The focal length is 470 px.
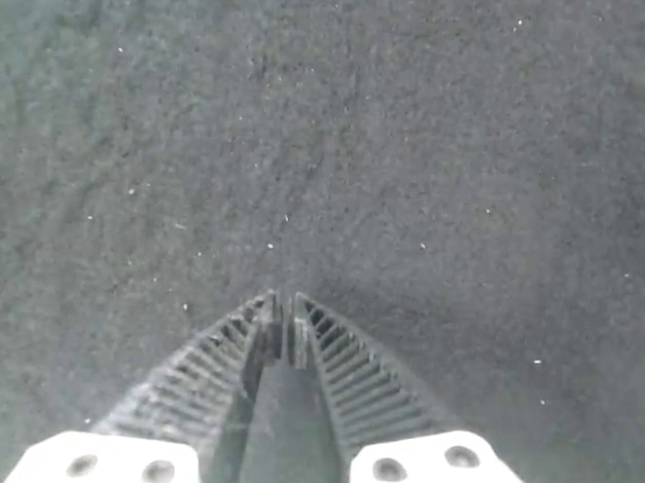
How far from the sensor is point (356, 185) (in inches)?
6.08

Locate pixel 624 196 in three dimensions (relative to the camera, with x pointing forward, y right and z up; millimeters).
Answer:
(156, 100, 15)

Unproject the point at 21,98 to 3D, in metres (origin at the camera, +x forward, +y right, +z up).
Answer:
(0.155, -0.101, 0.048)

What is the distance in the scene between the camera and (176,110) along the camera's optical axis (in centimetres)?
15.5

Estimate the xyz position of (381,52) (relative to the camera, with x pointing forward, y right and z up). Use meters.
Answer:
(0.157, 0.020, 0.063)

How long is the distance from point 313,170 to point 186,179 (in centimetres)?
4.2

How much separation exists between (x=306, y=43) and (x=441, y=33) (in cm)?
4.6

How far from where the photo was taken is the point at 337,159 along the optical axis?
15.5 cm

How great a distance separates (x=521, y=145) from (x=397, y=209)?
0.151ft

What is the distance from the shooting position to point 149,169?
0.154 metres

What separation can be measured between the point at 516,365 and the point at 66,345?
0.146 m

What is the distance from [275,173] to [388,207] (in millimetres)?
39

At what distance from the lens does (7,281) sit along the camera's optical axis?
152 mm

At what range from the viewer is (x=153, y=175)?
0.154m

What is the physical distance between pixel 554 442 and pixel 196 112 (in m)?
0.158

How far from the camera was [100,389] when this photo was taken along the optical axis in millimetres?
150

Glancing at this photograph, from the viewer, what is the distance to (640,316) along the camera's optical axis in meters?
0.154

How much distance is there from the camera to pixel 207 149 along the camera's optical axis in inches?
6.09
